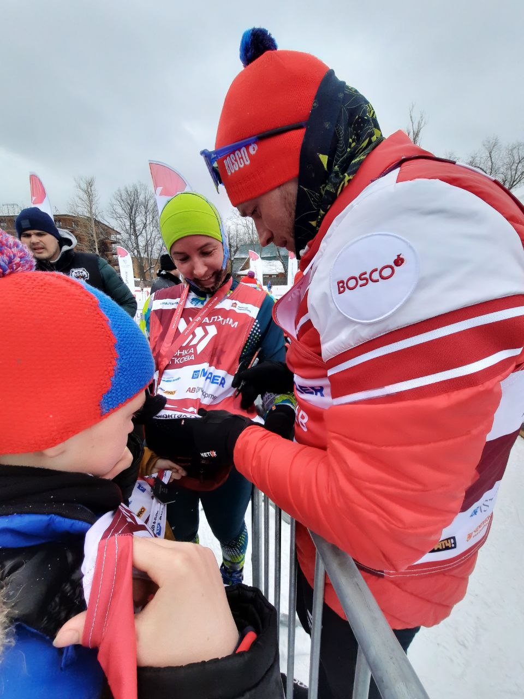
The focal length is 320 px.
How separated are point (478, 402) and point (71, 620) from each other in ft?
2.82

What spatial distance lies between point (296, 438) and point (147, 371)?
0.59 meters

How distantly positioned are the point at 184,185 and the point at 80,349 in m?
2.00

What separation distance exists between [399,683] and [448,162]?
43.5 inches

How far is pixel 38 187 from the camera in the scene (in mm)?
4688

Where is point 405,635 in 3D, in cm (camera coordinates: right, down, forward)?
(50, 99, 111)

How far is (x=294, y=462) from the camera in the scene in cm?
89

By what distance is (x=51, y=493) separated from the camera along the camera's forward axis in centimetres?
69

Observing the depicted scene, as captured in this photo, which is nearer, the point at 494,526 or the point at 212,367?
the point at 212,367

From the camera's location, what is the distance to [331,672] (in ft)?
3.92

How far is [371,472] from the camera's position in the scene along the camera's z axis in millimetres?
686

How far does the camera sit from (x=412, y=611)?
987 mm

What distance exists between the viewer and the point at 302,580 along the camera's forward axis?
139cm

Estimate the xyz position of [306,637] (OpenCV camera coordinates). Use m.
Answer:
(0.30, 1.93, 2.15)

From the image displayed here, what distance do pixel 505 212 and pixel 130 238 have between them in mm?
40804

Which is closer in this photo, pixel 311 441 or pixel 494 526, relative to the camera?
pixel 311 441

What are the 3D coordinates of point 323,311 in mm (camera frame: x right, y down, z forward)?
(153, -95, 791)

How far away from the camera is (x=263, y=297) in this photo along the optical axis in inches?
80.1

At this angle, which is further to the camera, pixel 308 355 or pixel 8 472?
pixel 308 355

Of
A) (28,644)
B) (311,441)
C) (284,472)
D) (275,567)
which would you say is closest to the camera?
(28,644)

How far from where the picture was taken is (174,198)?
199 centimetres

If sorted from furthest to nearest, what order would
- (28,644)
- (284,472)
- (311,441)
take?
(311,441)
(284,472)
(28,644)

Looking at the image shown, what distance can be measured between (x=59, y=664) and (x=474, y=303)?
1.02 metres
